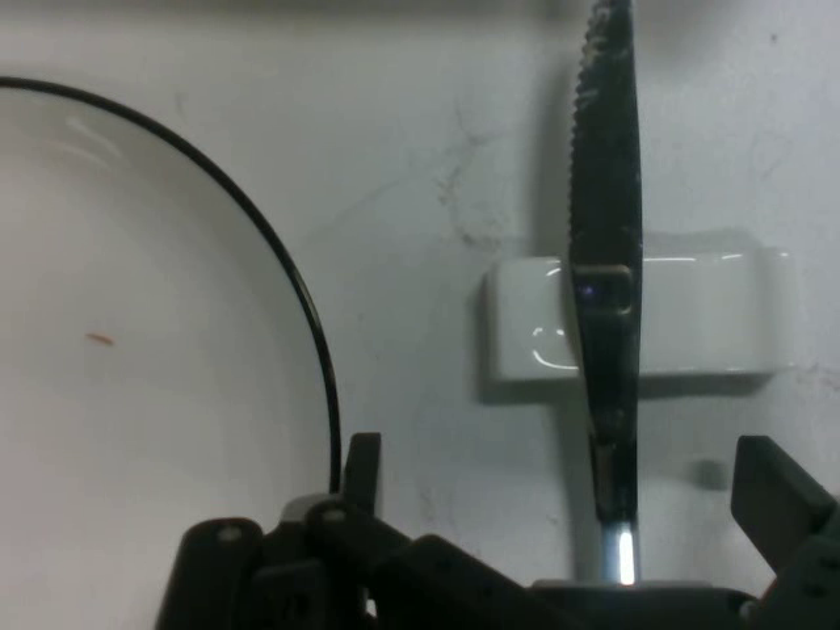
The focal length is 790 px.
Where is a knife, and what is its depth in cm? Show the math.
Location: (605, 226)
Edges: (572, 292), (641, 292)
Apparent size = 641 − 572 = 69 px
Real size ≈ 1.5 cm
Distance from the camera = focal length × real size / apparent size = 790 × 1.5 / 69 = 17.2 cm
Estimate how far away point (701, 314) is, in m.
0.18
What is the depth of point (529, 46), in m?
0.20
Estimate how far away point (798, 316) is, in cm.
18.2
